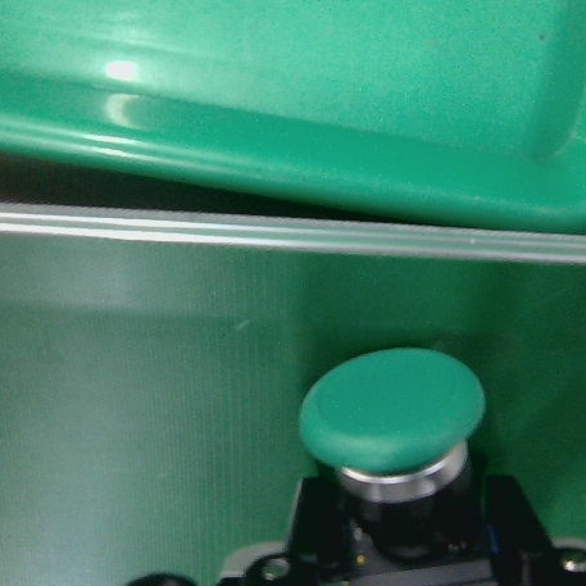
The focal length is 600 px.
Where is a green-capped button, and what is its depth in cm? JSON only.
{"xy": [384, 413], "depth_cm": 12.4}
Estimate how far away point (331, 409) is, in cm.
12.7
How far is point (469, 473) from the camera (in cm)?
13.0
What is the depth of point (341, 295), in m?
0.136
